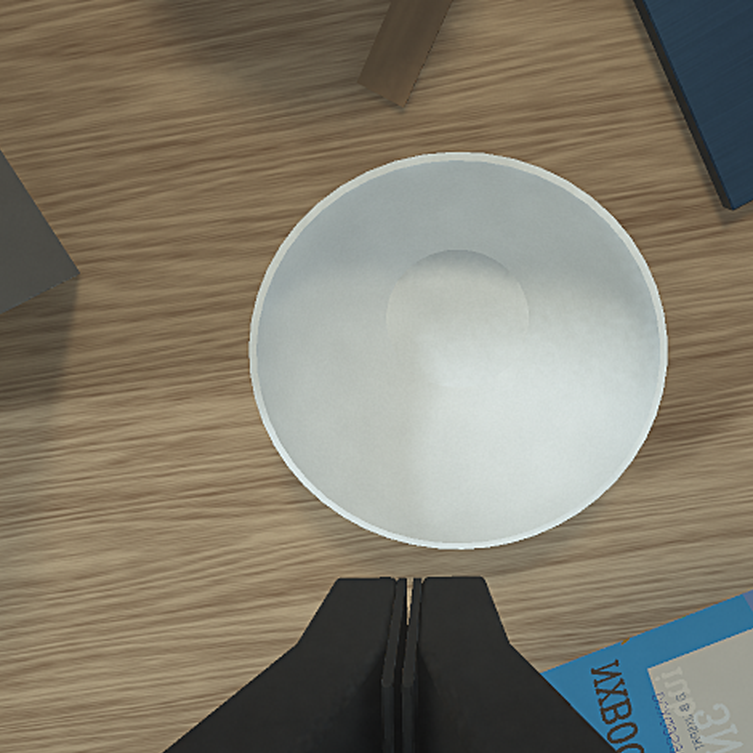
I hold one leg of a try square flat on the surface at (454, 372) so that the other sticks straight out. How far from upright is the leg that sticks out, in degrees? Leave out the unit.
0
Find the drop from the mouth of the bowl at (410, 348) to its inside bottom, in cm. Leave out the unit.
4.5
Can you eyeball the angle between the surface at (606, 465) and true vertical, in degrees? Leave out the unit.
12
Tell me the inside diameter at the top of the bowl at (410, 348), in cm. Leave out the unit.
10.0
